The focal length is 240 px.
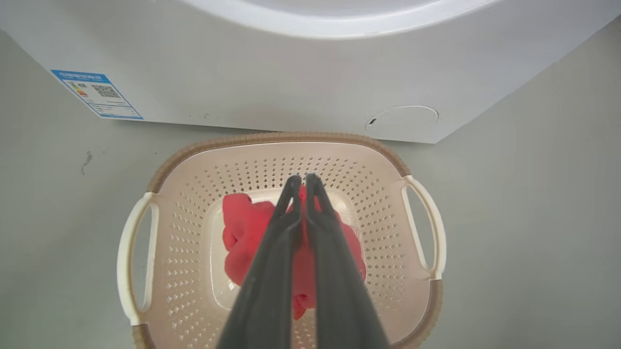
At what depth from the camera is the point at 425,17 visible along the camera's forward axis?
22.6 cm

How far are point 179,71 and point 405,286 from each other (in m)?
0.374

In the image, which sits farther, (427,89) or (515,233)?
(515,233)

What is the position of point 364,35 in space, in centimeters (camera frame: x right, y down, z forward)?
(5.5, -13.5, 24.1)

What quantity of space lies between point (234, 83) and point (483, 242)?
0.503 meters

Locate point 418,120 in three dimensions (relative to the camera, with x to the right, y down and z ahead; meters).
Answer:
(0.180, -0.078, 0.394)

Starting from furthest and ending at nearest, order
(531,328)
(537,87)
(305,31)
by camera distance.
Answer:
(537,87), (531,328), (305,31)

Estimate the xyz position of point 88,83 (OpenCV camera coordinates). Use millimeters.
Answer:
(-295, -115, 310)

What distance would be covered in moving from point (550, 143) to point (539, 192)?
0.491 feet

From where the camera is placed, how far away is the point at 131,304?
0.191 meters

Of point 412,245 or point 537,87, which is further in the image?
point 537,87

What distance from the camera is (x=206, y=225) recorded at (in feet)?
1.210

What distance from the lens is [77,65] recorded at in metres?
0.278

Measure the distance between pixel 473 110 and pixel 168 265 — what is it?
0.465 m

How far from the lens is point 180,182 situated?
0.281 meters

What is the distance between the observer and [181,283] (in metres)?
0.286

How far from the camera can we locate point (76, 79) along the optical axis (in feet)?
0.988

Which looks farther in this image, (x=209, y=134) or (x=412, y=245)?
(x=209, y=134)

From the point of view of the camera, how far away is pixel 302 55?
0.265 meters

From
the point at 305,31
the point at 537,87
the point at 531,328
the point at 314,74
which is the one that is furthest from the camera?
the point at 537,87

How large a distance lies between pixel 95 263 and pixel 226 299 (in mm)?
202

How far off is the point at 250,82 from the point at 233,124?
4.65 inches

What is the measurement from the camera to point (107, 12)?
0.214 metres
